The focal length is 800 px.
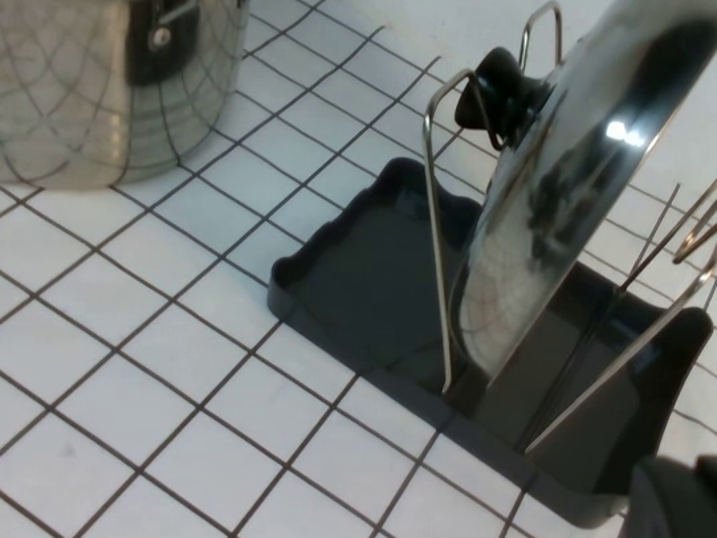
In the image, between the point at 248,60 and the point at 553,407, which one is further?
the point at 248,60

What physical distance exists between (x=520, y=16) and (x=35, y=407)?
0.415 m

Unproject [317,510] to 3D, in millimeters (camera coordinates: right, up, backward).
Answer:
(-18, -107, -353)

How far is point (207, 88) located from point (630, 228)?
11.48 inches

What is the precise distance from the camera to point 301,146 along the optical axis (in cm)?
51.2

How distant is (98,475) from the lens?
1.119 feet

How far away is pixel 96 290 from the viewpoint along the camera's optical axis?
0.401m

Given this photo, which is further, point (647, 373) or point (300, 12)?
point (300, 12)

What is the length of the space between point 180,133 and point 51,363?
0.487ft

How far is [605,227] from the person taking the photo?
53.7cm

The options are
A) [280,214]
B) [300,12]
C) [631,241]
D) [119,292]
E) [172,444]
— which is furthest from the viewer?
[300,12]

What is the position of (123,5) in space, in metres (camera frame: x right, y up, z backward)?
(-0.100, 0.112, -0.353)

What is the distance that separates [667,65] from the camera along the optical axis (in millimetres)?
234

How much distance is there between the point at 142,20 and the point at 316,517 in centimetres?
23.3

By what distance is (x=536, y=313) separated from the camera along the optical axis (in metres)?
0.286

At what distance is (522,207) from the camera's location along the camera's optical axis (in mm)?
277

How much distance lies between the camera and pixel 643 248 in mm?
529

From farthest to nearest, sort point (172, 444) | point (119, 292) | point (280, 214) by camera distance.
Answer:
1. point (280, 214)
2. point (119, 292)
3. point (172, 444)

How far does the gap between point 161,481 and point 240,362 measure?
2.84 inches

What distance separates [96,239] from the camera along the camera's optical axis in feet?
1.386

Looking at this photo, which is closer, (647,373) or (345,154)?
(647,373)

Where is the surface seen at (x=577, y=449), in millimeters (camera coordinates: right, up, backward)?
(112, -93, -409)

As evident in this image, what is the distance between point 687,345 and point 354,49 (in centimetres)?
31.4
